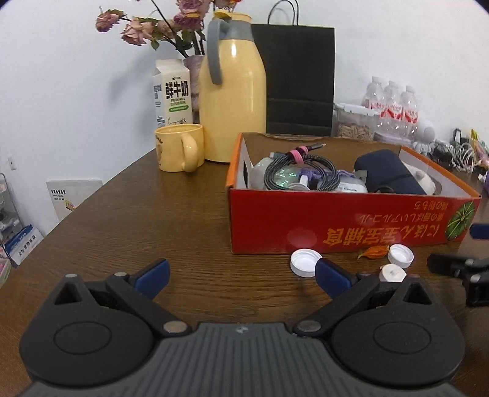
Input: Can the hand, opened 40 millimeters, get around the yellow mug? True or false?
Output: false
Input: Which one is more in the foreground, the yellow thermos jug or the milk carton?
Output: The yellow thermos jug is in front.
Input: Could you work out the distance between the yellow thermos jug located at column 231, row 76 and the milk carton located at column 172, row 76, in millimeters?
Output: Approximately 170 millimeters.
